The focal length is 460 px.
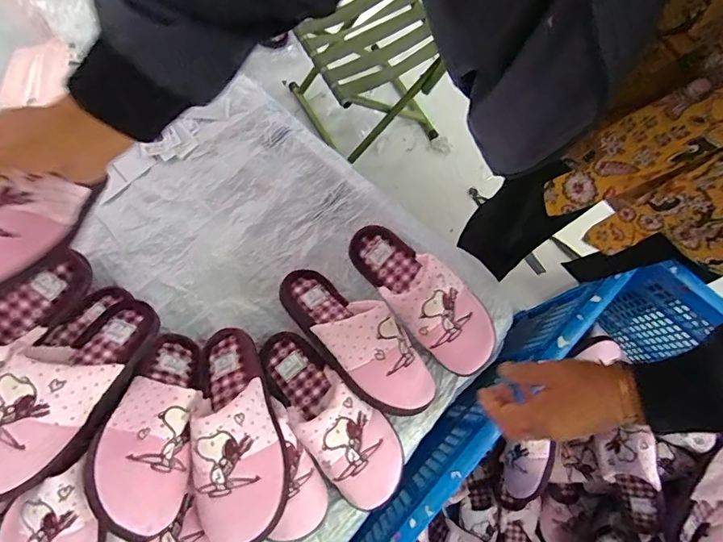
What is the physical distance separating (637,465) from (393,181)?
857 millimetres

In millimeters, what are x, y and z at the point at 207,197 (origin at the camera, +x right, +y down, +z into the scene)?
(-231, -111, 690)

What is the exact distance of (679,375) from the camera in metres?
0.398

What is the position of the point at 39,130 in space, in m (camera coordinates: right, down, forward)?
(-0.256, -0.112, 0.365)

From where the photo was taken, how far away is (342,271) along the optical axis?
0.664 metres

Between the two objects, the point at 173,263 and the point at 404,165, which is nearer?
the point at 173,263

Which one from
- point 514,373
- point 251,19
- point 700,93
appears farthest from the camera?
point 514,373

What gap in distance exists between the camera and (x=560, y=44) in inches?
8.89

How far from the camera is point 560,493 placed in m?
0.928

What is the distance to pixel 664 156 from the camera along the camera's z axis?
24.4 cm

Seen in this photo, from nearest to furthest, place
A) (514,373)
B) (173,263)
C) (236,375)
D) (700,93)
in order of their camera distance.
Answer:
(700,93)
(514,373)
(236,375)
(173,263)

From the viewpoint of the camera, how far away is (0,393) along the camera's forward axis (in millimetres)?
457

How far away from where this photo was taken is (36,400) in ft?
1.497

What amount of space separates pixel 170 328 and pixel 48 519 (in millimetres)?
252

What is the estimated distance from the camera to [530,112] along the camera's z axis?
0.281m

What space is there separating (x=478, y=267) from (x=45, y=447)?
1.883ft

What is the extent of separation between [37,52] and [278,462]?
71.4 cm

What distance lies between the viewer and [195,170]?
698mm

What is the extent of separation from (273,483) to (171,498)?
0.103m

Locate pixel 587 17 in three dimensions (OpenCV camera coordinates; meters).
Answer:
(0.101, -0.113, 0.205)

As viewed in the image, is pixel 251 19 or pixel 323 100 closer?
pixel 251 19

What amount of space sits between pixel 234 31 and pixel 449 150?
40.51 inches

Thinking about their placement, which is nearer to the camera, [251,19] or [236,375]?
[251,19]
